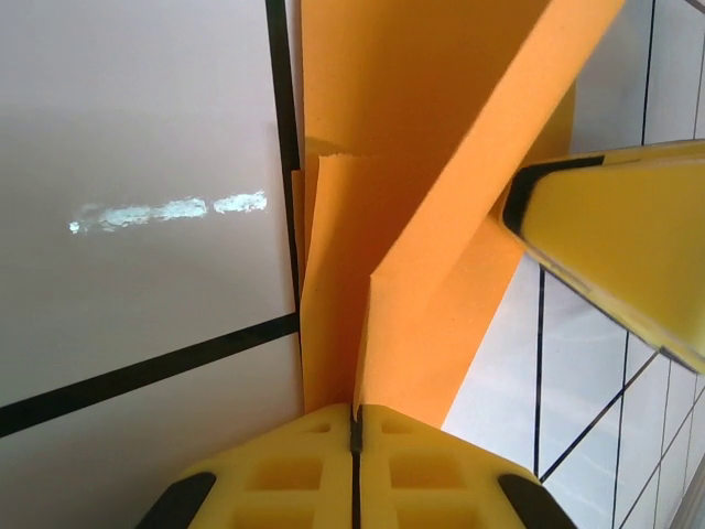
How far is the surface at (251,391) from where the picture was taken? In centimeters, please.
8cm
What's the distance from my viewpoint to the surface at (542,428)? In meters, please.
0.17m
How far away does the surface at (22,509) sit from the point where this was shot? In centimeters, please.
6cm
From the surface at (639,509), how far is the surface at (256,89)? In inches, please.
14in
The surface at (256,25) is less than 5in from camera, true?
Yes
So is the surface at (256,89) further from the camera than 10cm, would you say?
No
